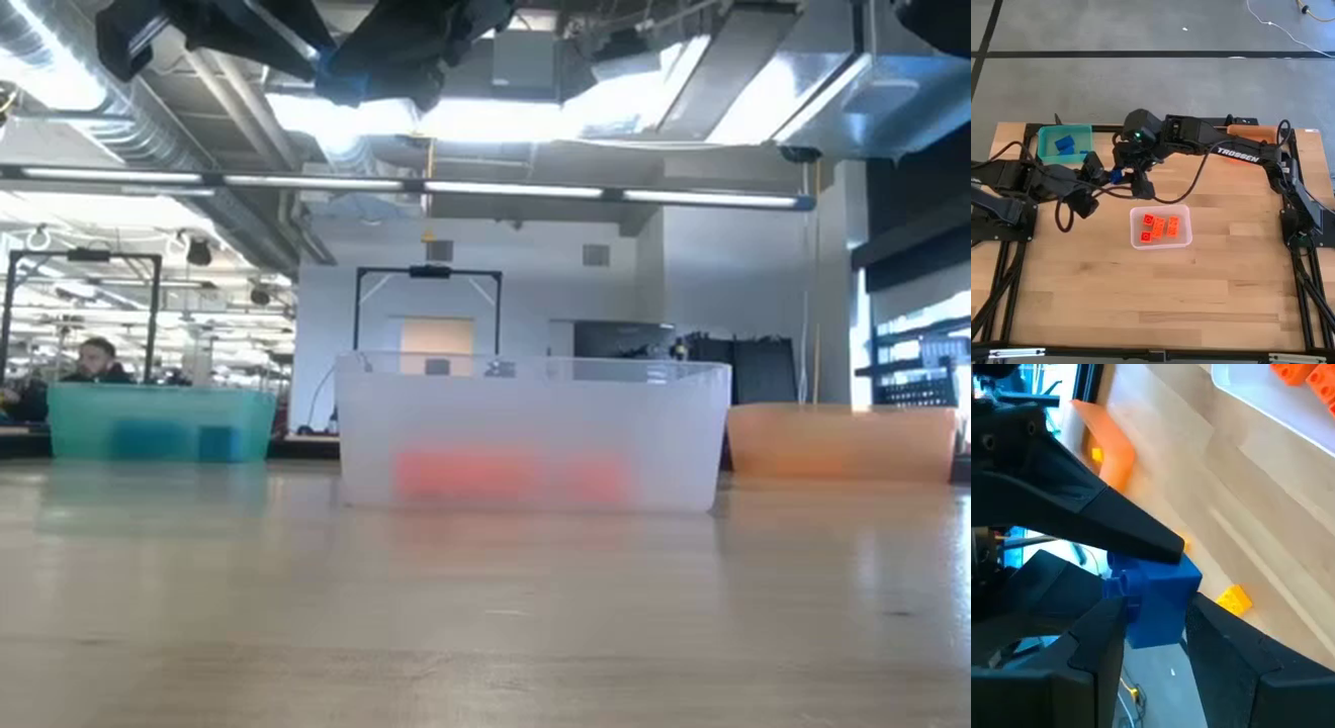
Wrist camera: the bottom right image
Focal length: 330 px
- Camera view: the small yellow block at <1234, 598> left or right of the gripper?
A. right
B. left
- A
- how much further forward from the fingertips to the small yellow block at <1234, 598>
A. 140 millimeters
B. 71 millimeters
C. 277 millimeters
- C
